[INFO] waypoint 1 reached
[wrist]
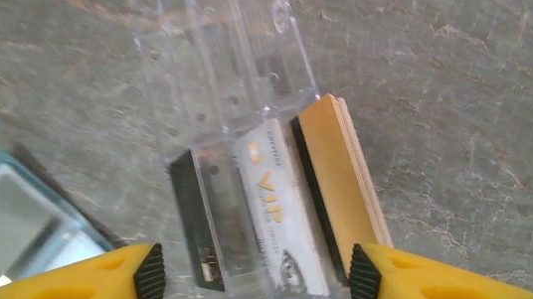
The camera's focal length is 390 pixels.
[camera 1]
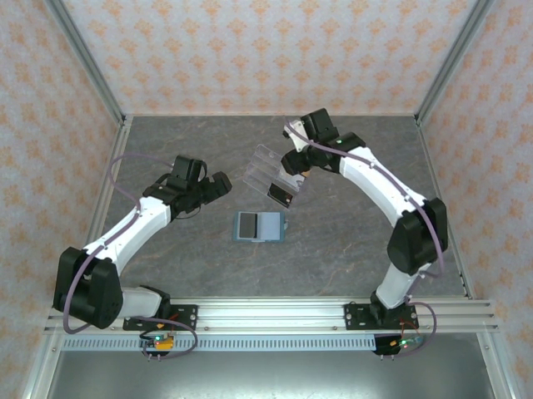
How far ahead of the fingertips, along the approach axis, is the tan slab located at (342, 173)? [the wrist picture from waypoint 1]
7.0 centimeters
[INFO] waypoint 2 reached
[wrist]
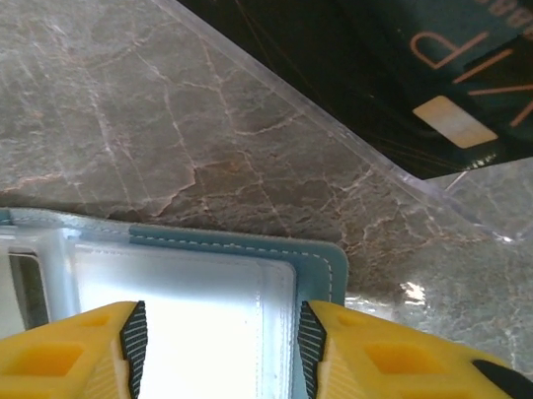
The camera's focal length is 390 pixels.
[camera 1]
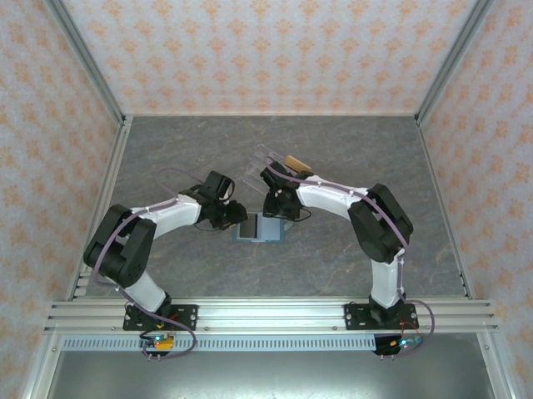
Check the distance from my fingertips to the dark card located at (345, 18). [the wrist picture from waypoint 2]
7.1 centimeters
